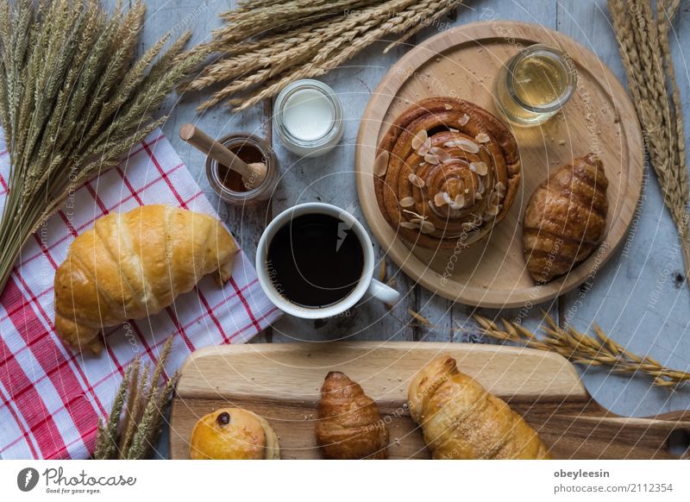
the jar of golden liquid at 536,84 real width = 5 centimetres.
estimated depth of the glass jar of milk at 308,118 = 67 centimetres.
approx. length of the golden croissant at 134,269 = 14 centimetres.
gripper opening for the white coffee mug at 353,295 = 8 centimetres.
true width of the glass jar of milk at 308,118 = 6 centimetres.
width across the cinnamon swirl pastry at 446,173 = 11 centimetres.
